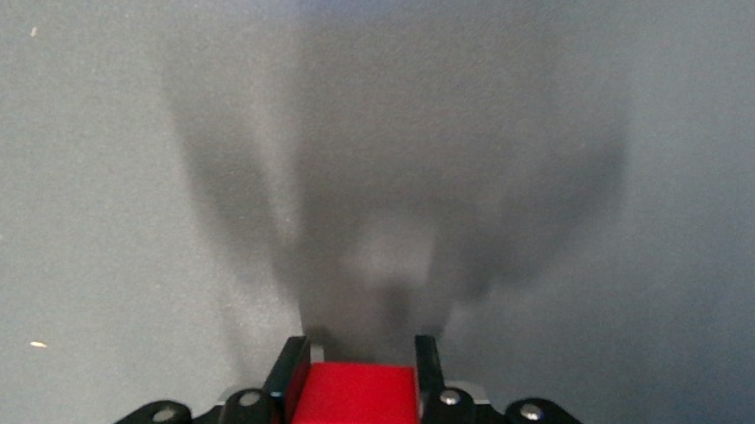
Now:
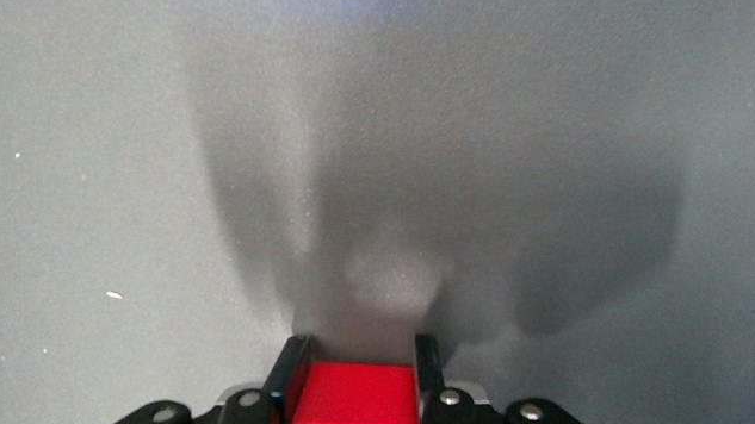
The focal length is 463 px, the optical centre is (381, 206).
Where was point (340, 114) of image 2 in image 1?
[240, 171]
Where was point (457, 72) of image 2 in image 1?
[338, 131]
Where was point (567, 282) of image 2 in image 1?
[451, 302]
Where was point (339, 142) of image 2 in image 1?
[241, 194]
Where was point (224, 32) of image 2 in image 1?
[129, 104]
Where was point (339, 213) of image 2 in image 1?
[246, 256]
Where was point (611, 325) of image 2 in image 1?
[492, 336]
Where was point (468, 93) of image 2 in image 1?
[349, 148]
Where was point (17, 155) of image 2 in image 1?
out of view
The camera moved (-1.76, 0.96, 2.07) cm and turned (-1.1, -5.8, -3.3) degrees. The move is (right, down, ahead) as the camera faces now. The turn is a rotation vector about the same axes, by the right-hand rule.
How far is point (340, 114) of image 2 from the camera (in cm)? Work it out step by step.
Match in image 1: (240, 171)
Lens distortion: small
Corrected for the turn = (240, 171) rotated by (1.1, 5.8, 3.3) degrees = (292, 156)
Shift in x = 292 - 340 = -48 px
Pixels from centre = 292 - 381 = -89 px
Depth = (focal length * move right - pixels from centre * move ahead) / shift = (463 * (-1.76) - (-89) * 2.07) / (-48) = (-814.88 - (-184.23)) / (-48) = -630.65 / (-48) = 13.1 cm
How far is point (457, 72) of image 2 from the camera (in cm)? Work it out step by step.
Match in image 1: (338, 131)
Lens distortion: small
Corrected for the turn = (338, 131) rotated by (1.1, 5.8, 3.3) degrees = (390, 121)
Shift in x = 390 - 457 = -67 px
Pixels from centre = 390 - 381 = 9 px
Depth = (focal length * move right - pixels from centre * move ahead) / shift = (463 * (-1.76) - 9 * 2.07) / (-67) = (-814.88 - 18.63) / (-67) = -833.51 / (-67) = 12.4 cm
